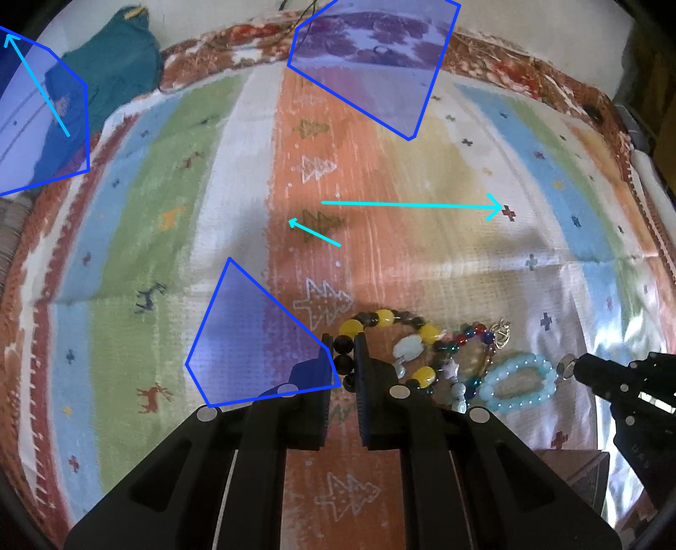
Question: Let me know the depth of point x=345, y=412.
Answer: About 152 mm.

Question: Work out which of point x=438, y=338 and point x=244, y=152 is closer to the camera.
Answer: Point x=438, y=338.

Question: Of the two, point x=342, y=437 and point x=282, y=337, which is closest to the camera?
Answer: Point x=342, y=437.

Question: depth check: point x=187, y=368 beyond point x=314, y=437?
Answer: Yes.

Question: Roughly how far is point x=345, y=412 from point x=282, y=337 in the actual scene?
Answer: About 66 mm.

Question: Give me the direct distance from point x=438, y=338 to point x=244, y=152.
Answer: About 254 mm.

